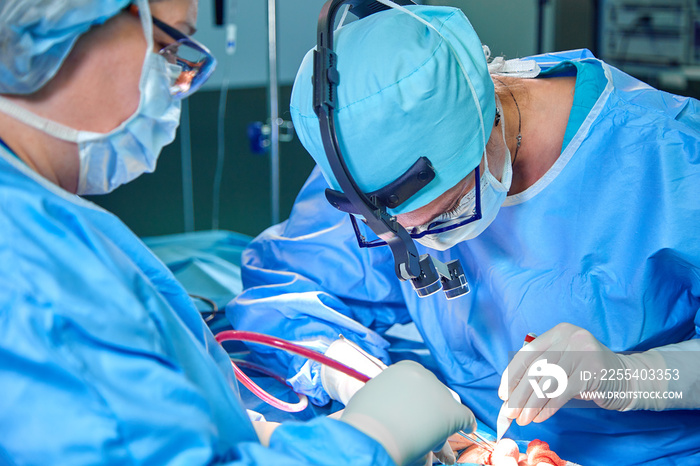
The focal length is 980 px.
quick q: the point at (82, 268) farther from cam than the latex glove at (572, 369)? no
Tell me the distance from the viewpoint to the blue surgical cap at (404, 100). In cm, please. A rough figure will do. Estimated at 99 cm.
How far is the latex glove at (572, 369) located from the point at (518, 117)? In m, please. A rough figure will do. Estimated: 0.30 m.
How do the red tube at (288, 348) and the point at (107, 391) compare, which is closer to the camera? Should be the point at (107, 391).
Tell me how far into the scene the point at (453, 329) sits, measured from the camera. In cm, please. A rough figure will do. It's 122 cm away.
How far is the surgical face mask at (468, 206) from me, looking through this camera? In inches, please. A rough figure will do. Maybe 43 in.
